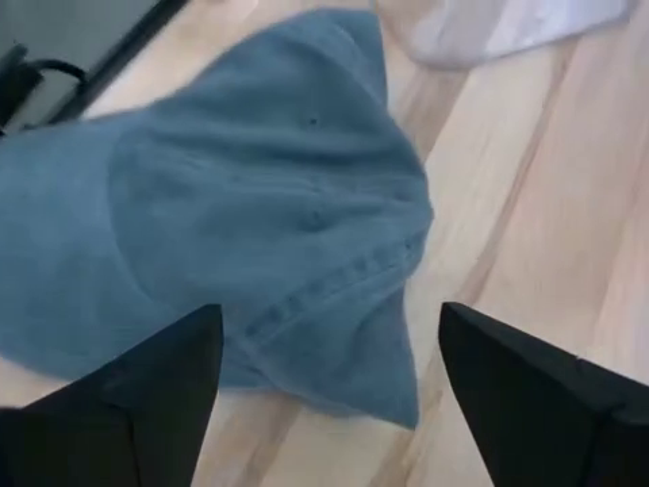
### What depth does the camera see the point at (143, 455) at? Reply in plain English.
The distance between the camera and the point at (143, 455) comes out to 61 millimetres.

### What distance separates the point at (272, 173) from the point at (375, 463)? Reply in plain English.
The Euclidean distance from the point at (272, 173) to the point at (375, 463) measures 116 millimetres.

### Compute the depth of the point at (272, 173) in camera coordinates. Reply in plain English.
The distance between the camera and the point at (272, 173) comes out to 163 millimetres.

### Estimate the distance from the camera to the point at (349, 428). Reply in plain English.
Measured from the camera, the point at (349, 428) is 173 millimetres away.

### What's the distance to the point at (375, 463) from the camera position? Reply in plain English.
From the viewpoint of this photo, the point at (375, 463) is 168 millimetres away.

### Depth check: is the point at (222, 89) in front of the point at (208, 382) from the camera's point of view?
nope

